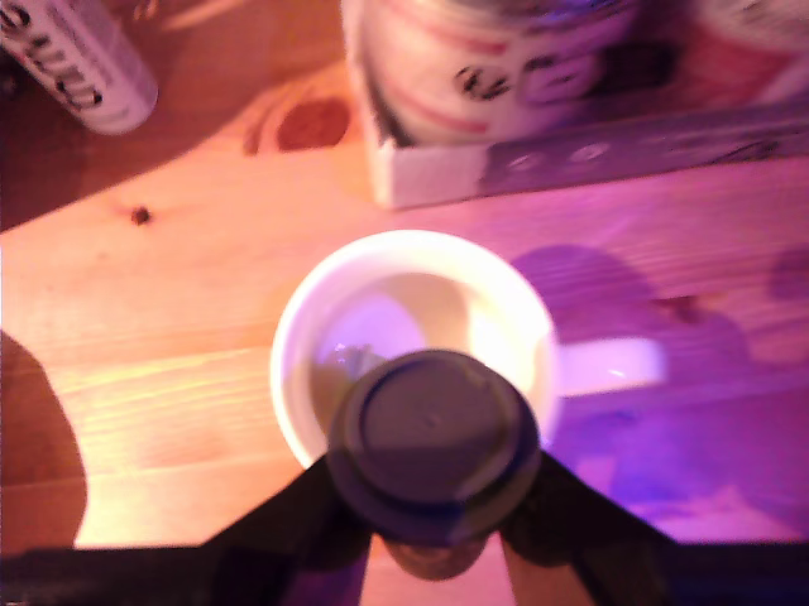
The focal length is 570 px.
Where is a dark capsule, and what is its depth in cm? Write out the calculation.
Pixel: (435, 446)
Edge pixels: (362, 517), (502, 377)
Apparent span = sqrt((502 - 362)**2 + (517 - 377)**2) = 198 px
Physical span ~ 2.9 cm
Distance = focal length * physical span / apparent span = 570 * 2.9 / 198 = 8.3 cm
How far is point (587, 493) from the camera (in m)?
0.093
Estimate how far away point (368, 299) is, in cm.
19.5
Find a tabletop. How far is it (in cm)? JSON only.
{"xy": [190, 330], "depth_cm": 25.7}
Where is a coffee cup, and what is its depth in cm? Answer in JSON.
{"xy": [405, 303], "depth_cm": 20.7}
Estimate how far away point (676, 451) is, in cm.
24.1
